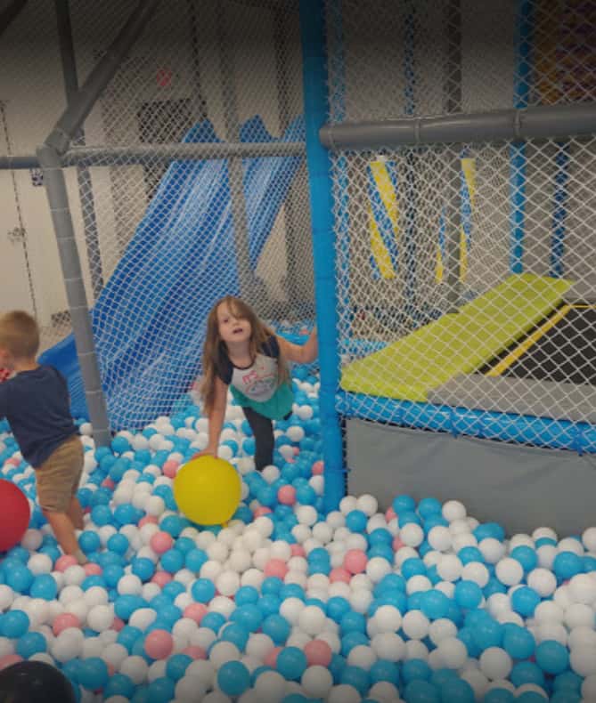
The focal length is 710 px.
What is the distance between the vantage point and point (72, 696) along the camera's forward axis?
4.94 ft

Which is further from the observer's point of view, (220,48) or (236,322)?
(220,48)

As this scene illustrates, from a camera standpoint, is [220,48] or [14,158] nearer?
[14,158]

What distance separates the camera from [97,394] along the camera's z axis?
3367 millimetres

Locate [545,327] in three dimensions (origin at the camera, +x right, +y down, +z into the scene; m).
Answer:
(1.26, -0.12, 3.63)

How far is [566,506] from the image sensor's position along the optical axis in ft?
7.57

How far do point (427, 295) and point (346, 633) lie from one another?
2770mm

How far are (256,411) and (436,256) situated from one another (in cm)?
226

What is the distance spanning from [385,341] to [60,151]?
1707 millimetres

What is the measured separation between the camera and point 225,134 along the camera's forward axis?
5152mm

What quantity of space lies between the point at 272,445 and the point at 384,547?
0.90m

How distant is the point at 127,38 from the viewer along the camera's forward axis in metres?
3.24

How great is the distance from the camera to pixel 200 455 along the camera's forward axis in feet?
8.92

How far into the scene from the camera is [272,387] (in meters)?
2.99

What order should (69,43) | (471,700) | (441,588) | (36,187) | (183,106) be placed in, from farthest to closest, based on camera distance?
(36,187) > (183,106) > (69,43) > (441,588) > (471,700)

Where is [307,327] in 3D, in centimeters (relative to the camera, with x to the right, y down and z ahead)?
(8, -19, 546)

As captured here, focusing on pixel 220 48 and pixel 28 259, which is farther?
pixel 28 259

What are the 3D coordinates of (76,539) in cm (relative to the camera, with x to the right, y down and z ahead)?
(-79, 67, 254)

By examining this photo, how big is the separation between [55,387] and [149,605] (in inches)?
32.4

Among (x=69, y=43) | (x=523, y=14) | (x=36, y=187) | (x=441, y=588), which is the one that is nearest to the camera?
(x=441, y=588)

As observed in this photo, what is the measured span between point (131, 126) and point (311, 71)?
154 inches

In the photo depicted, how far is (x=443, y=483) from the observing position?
2510mm

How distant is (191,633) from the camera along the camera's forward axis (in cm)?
202
